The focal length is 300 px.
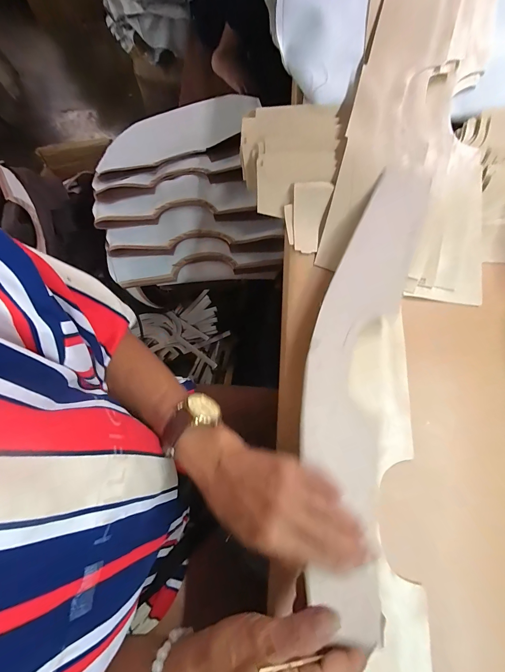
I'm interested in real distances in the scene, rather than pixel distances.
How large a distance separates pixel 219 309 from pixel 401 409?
58.5 centimetres

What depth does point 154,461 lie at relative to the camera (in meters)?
0.25

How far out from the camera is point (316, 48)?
0.36m

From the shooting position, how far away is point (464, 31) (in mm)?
358

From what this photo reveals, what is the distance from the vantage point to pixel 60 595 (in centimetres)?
15.4

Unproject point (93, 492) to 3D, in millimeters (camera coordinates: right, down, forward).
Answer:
(-95, 94, 176)

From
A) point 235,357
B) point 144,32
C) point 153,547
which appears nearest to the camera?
point 153,547

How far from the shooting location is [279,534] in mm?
213

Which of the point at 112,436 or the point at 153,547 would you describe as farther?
the point at 153,547

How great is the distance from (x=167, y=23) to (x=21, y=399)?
1.65m

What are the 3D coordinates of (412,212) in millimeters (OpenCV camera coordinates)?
(184, -142, 339)

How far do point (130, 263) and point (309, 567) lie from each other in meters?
0.64

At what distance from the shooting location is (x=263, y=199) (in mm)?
386

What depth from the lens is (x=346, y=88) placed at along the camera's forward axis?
0.39 meters

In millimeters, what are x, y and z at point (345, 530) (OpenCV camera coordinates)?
(71, 149, 227)

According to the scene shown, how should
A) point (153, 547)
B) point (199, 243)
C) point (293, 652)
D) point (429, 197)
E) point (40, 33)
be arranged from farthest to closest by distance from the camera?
1. point (40, 33)
2. point (199, 243)
3. point (429, 197)
4. point (153, 547)
5. point (293, 652)

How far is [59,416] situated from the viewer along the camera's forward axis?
0.17m

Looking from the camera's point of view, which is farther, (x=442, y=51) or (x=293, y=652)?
(x=442, y=51)

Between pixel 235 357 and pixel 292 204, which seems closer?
pixel 292 204

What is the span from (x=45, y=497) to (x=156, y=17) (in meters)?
1.69

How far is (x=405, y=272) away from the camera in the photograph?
341 millimetres

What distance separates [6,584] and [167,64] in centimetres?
175.2

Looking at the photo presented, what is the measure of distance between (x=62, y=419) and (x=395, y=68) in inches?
19.65
